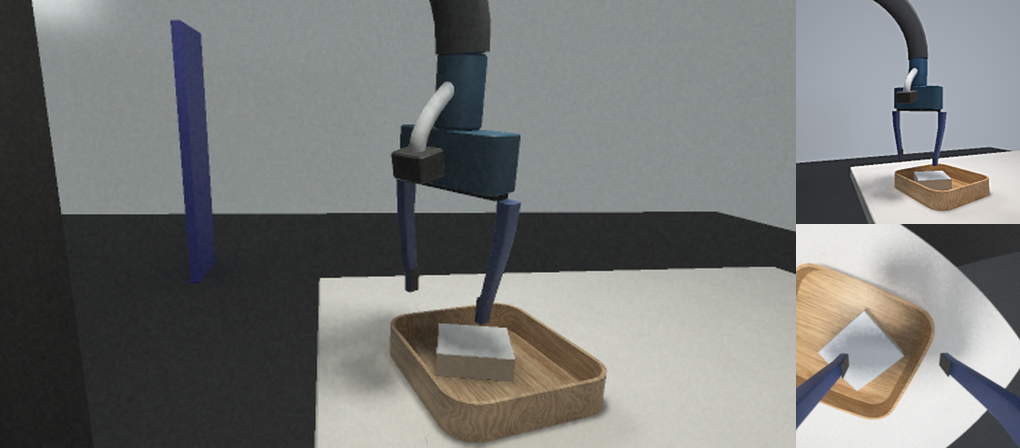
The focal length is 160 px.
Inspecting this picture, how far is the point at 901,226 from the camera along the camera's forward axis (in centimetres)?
16.2

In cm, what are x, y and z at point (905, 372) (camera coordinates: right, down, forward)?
(-0.2, 4.6, 19.7)

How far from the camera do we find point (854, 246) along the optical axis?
15.9 cm

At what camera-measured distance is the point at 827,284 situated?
162 millimetres

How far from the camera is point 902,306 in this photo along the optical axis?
186 mm

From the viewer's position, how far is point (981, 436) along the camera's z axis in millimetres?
1555

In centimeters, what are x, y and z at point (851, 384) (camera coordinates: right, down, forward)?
(-6.5, 5.8, 17.5)

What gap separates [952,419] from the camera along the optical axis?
0.259m

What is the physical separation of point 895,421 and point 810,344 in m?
0.177

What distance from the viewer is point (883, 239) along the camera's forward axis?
0.163 m

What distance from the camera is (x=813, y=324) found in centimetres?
17.1

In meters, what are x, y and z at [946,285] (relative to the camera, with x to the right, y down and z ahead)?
(0.050, -0.063, 0.192)

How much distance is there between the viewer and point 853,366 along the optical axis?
0.170 metres
